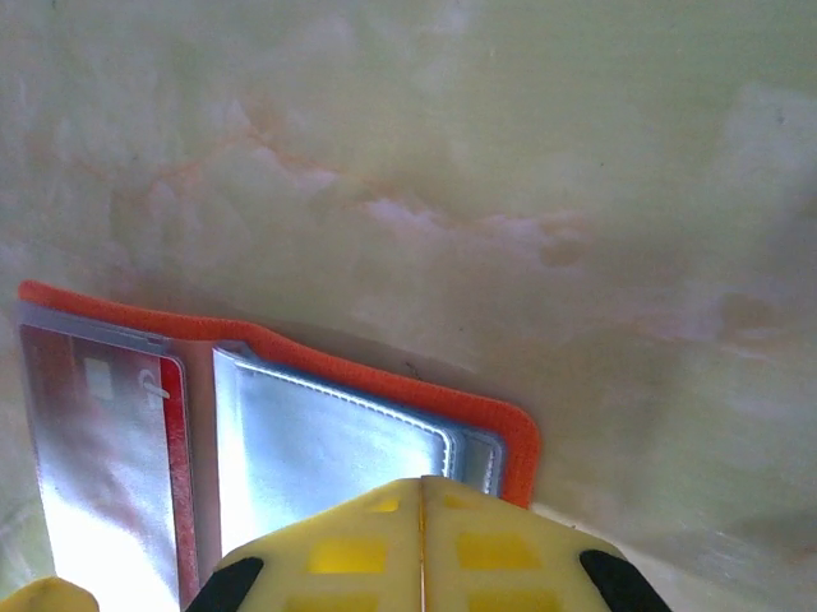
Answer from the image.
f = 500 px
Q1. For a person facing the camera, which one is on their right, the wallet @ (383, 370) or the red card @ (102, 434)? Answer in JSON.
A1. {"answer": "the red card"}

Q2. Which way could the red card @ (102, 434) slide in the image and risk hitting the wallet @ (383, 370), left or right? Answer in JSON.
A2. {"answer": "right"}

